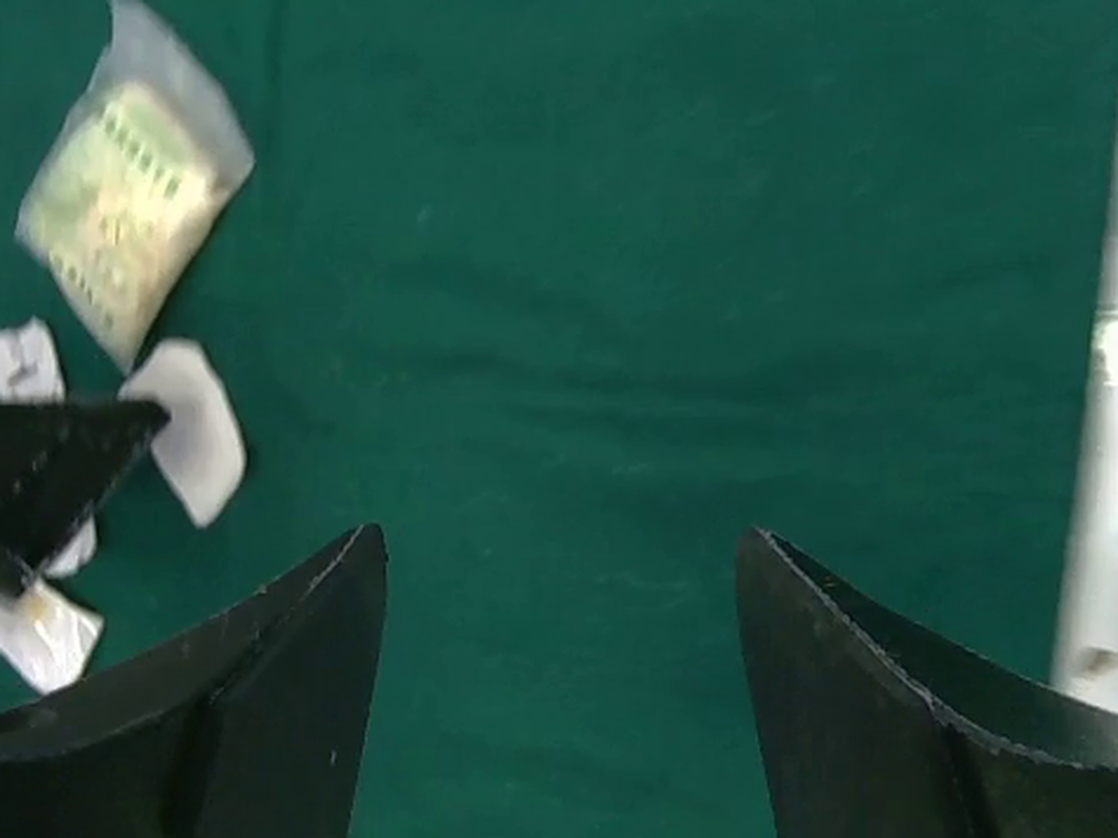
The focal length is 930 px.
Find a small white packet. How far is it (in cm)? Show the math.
Position in the image: (149, 158)
Edge pixels: (59, 280), (195, 60)
Span in pixels = sqrt((195 - 59)^2 + (280 - 60)^2) = 259 px
Actual span: about 10.8 cm
Depth = focal length * actual span / span in pixels = 930 * 10.8 / 259 = 38.8 cm
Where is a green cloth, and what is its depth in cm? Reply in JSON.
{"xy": [667, 222], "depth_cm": 28.2}
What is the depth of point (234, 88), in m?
0.359
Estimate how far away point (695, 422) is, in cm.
28.1
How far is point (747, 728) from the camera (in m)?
0.278
